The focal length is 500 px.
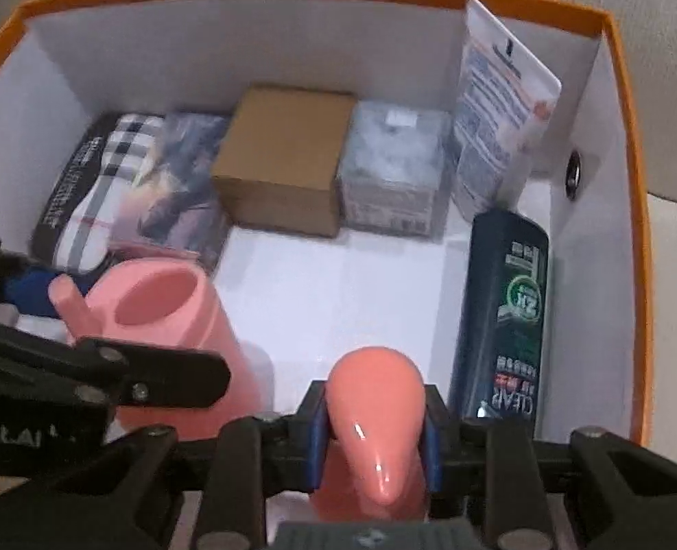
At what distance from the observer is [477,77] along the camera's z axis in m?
0.20

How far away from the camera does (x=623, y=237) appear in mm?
145

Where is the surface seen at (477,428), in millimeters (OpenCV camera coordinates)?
(26, 29, 91)

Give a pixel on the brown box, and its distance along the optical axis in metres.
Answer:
(289, 169), 0.235 metres

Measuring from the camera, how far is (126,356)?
0.404 feet

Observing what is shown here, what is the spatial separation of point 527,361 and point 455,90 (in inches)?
5.06

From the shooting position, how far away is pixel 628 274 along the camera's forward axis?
13.6cm

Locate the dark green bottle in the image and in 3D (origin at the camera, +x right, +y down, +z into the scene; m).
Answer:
(508, 320), at (0.072, 0.020, 0.209)

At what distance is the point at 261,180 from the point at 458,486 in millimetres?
181

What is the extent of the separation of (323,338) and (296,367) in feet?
0.06

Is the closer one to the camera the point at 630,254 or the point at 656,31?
the point at 630,254

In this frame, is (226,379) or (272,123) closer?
(226,379)

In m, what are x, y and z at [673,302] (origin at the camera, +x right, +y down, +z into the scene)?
(0.190, 0.017, 0.248)

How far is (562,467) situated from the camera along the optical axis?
7.8 centimetres

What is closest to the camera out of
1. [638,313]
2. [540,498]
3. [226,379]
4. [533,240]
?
[540,498]

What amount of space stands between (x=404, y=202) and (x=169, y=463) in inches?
7.28

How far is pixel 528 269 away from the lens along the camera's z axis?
0.723 ft

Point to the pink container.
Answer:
(165, 320)

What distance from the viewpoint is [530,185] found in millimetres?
267

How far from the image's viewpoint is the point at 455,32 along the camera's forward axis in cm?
19.8
